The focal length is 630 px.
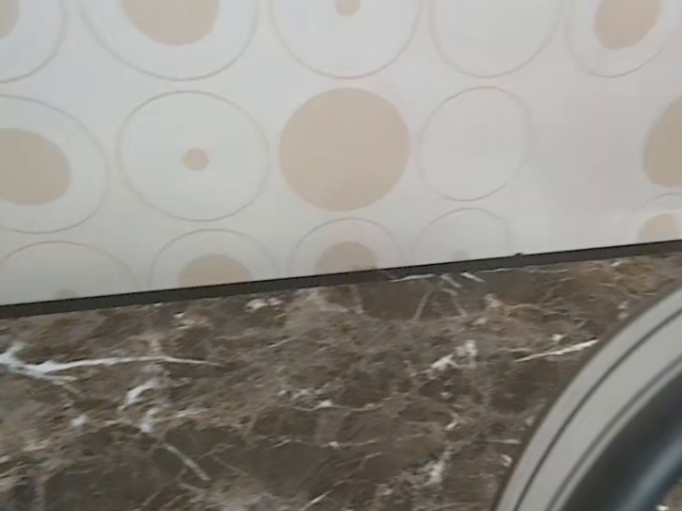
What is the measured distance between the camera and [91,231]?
1.779 ft

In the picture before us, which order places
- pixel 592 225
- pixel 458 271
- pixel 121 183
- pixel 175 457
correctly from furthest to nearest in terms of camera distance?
pixel 592 225
pixel 458 271
pixel 121 183
pixel 175 457

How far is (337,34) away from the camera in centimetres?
46.9

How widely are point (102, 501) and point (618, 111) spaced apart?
0.484m

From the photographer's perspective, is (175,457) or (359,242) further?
(359,242)

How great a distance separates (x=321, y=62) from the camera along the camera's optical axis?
0.482 metres

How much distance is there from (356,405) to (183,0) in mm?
277

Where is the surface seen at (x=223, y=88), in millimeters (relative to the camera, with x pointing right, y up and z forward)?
(-77, 109, 485)

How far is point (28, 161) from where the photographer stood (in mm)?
501

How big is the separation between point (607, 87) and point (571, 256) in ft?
0.513

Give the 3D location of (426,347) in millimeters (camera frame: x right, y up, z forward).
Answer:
(71, -70, 504)

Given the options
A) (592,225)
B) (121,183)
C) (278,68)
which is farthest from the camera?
(592,225)

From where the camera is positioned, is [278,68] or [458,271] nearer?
[278,68]

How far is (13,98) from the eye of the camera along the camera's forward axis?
1.551ft

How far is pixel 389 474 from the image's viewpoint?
16.76 inches

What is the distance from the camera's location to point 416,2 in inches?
18.13

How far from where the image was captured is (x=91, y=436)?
1.497 ft

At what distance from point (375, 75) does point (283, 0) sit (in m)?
0.082

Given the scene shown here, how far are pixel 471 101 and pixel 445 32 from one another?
60mm

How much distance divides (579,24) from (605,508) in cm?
49.4

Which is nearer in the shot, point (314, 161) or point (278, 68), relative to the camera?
point (278, 68)

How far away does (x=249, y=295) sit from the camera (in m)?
0.547

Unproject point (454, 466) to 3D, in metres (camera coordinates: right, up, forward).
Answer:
(0.080, -0.138, 0.428)
